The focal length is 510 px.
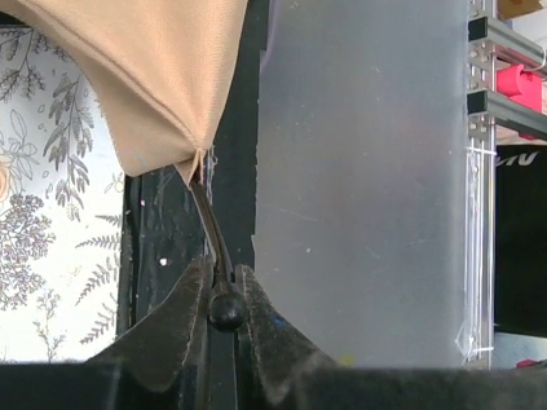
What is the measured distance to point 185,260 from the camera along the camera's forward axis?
0.432 metres

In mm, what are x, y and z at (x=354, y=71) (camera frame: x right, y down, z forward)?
(91, -151, 589)

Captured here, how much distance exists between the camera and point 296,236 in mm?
519

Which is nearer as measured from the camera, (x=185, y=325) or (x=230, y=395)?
(x=185, y=325)

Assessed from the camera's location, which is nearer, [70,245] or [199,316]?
[199,316]

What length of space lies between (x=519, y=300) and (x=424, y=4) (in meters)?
0.643

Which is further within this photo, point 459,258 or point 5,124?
point 459,258

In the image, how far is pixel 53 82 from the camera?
0.360 m

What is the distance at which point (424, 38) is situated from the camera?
2.242 ft

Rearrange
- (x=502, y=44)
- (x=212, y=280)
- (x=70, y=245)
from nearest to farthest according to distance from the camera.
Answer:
(x=212, y=280)
(x=70, y=245)
(x=502, y=44)

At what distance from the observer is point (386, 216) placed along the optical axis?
0.618 m

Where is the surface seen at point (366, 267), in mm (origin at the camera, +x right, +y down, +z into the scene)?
(106, 71, 591)

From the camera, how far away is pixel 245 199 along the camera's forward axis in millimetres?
474

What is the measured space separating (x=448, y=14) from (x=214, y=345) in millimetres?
558

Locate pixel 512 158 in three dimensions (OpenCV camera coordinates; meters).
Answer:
(0.472, -0.092, 1.047)

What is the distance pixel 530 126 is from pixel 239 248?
0.583 m

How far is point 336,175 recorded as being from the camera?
0.562 meters

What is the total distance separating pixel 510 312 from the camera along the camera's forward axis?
1.065 meters

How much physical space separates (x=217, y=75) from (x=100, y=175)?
0.608 feet

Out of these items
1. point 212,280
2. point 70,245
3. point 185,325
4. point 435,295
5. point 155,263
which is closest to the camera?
point 185,325

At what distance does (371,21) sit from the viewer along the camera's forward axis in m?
0.612

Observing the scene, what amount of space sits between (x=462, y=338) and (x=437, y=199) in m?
0.201

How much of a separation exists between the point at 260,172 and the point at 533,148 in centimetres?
75.2
